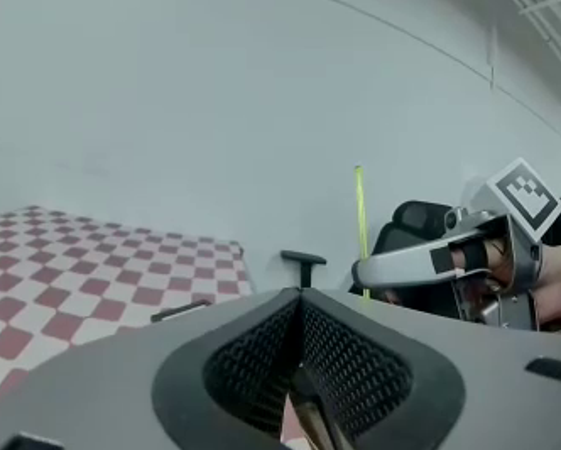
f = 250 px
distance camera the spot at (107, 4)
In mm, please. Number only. 789
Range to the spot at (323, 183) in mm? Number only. 1266
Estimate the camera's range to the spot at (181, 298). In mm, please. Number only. 668
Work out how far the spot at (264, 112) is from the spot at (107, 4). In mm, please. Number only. 956
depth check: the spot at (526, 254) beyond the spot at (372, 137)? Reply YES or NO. NO
